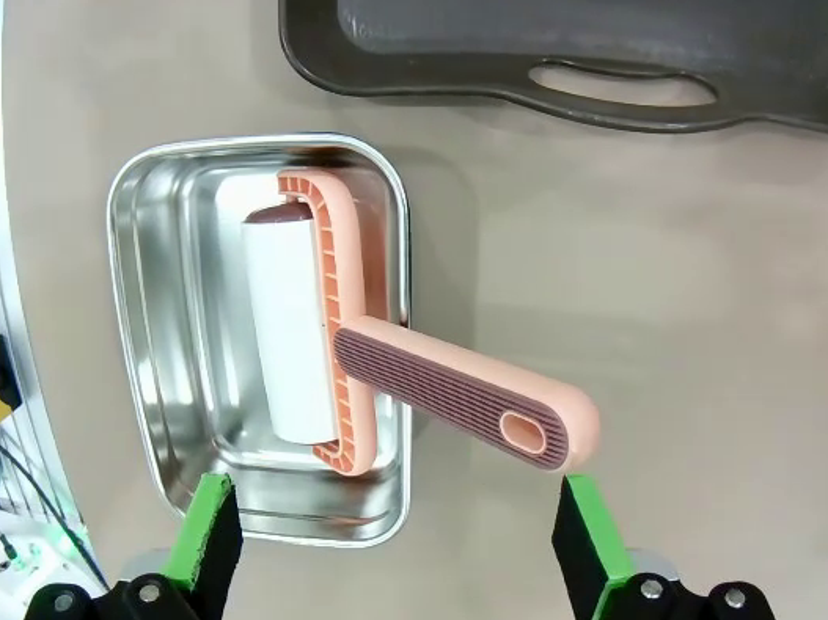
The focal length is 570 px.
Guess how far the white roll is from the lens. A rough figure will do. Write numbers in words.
two hundred twenty millimetres
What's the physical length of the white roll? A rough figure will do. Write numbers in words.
one hundred four millimetres
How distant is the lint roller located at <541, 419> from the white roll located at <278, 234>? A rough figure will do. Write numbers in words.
one hundred twenty-nine millimetres
